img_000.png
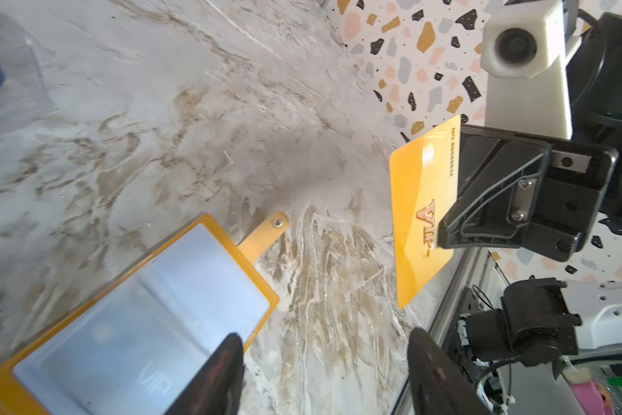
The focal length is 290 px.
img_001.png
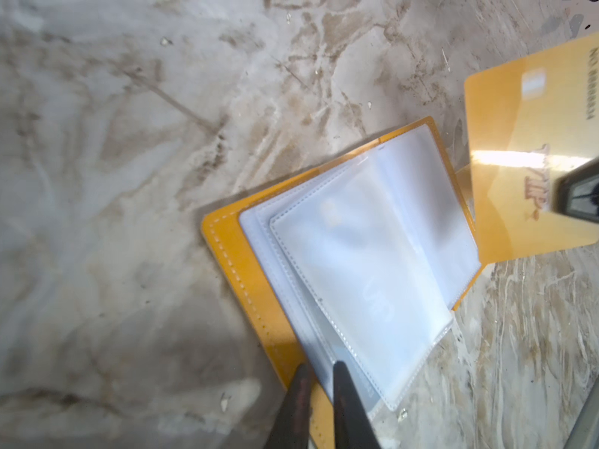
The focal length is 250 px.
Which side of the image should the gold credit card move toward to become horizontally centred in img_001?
left
